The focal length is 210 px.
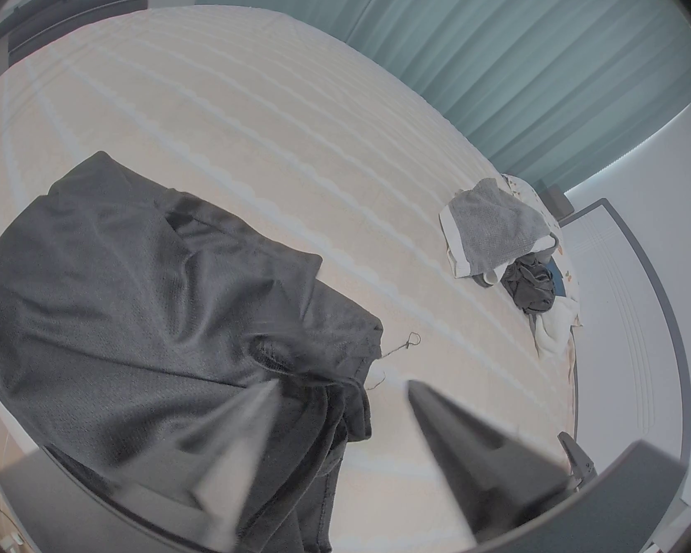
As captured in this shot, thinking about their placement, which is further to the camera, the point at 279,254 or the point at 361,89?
the point at 361,89

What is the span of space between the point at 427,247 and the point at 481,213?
125 mm

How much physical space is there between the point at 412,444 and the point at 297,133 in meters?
0.372

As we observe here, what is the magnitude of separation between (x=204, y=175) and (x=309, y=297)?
14.8 cm

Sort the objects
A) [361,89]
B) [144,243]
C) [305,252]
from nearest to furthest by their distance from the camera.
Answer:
[144,243]
[305,252]
[361,89]

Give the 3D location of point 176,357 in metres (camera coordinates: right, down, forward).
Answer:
(-0.096, 0.046, 0.098)

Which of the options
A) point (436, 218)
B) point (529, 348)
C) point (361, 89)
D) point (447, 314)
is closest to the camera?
point (447, 314)

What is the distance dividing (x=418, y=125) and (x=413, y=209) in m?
0.401

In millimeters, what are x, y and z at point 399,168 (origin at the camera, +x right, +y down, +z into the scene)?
(91, -180, 333)

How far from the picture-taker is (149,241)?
0.364 ft

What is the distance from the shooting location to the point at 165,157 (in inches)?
5.83

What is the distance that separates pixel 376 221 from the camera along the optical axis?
248 millimetres

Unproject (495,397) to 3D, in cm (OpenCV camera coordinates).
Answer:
(21.6, 17.3, 24.7)

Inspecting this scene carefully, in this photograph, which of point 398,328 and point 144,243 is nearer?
point 144,243

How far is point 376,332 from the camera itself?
0.172 metres

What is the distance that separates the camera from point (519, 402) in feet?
0.908

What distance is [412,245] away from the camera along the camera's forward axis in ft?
0.869

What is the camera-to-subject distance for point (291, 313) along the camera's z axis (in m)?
0.148

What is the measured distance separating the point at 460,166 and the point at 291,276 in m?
0.611

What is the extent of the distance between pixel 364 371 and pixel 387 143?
378 mm

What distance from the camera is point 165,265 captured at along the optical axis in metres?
0.114

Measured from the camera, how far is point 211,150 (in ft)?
0.575

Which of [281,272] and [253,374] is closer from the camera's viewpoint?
[253,374]
